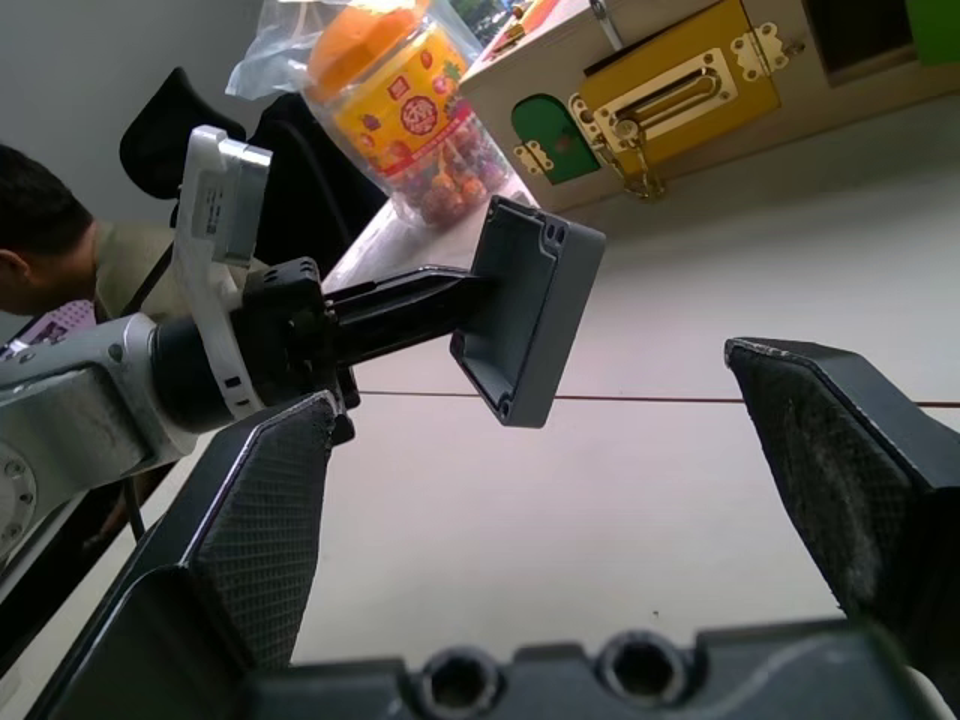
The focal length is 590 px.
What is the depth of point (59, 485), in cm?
20.6
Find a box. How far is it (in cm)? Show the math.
Location: (638, 98)
Edge pixels: (473, 105), (903, 105)
Span in the image = 903 − 473 = 430 px
Physical span ≈ 26.2 cm
Depth = focal length × physical span ÷ span in the image = 590 × 26.2 ÷ 430 = 35.9 cm
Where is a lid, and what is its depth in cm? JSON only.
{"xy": [368, 29], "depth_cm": 51.2}
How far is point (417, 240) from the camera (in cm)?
63.1
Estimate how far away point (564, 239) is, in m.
0.174
